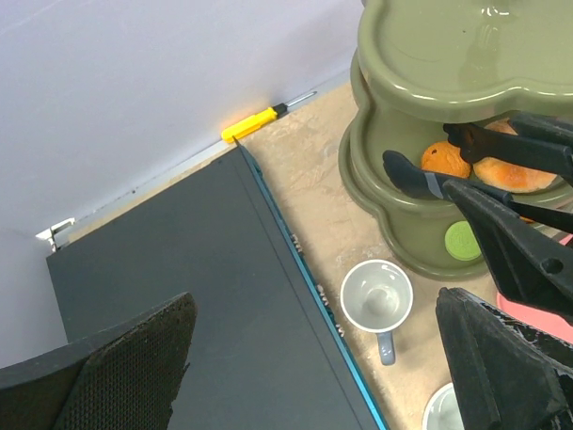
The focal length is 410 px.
Q: Should the hand be moved left or right to match up with the point near (508, 175)?
A: right
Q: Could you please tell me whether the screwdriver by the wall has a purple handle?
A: No, its handle is yellow.
Q: Would you need to slide right to line up with the point near (376, 299)?
A: yes
Q: How far must you still advance to be level with the green round near (462, 240)? (in centimetres)
A: 21.8
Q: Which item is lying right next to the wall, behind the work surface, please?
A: The screwdriver.
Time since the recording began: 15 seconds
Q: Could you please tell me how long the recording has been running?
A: 15 seconds.
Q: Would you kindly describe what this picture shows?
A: Black gripper parts reach over a light tabletop holding a large dark panel, a white cup-like object with a grey handle, and a green container with orange items inside, with a screwdriver by the wall.
